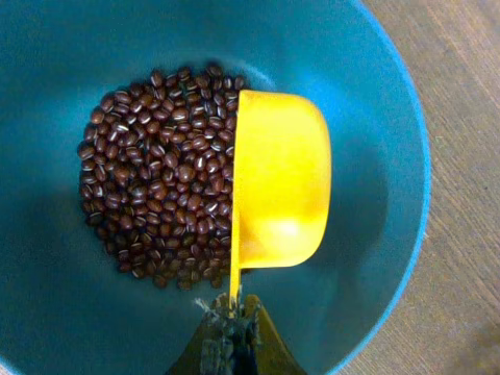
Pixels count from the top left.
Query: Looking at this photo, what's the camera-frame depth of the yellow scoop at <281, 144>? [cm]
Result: 10.4 cm
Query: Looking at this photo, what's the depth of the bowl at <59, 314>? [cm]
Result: 13.3 cm
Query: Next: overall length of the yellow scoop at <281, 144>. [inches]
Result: 2.2 in
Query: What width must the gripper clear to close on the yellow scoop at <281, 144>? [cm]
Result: 3.1 cm
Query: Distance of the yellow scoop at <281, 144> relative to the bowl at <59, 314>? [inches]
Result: 4.3 in
